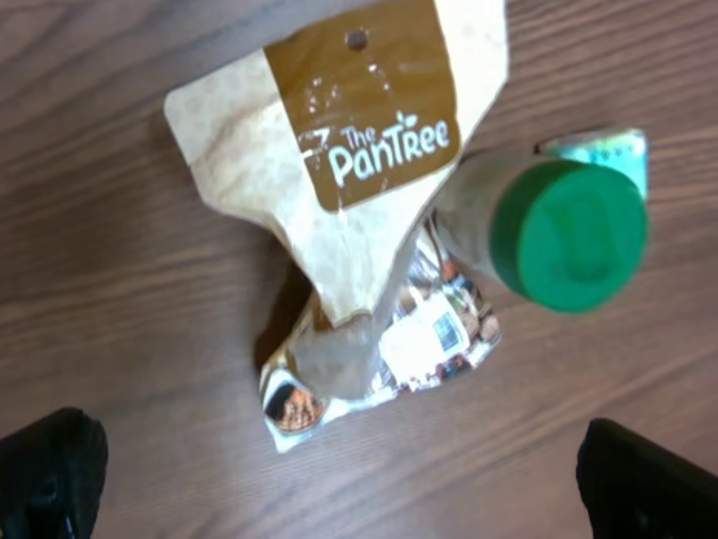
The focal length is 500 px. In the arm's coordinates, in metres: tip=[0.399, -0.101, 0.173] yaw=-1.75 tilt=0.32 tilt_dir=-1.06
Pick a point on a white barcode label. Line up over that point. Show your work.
White barcode label: pixel (425, 337)
Spot straight below the gripper: (251, 240)
Offset right in the image ≈ 0.090 m
Offset up in the image ≈ -0.053 m
Image right, in the arm's axes = (cos(yaw), sin(yaw)) = (cos(-1.75), sin(-1.75)) = (-0.178, -0.984)
Image up, in the arm's axes = (-sin(yaw), cos(yaw)) = (0.984, -0.178)
Move = offset right × image right + offset up × image up = 0.090 × (-0.178, -0.984) + (-0.053) × (0.984, -0.178) = (-0.068, -0.079) m
Goal = tip + move = (0.399, -0.101) + (-0.068, -0.079) = (0.331, -0.180) m
Length of the move = √((-0.068)² + (-0.079)²) = 0.104 m
Lined up already (within 0.02 m)? 0.104 ≥ 0.02, so no
